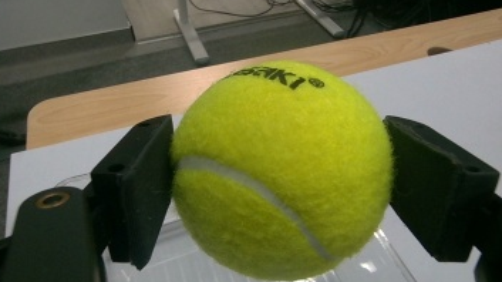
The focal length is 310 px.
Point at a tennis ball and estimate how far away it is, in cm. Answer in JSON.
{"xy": [280, 145], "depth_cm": 7.7}
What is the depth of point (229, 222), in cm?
8.3
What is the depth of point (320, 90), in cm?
8.6
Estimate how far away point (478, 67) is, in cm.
39.9
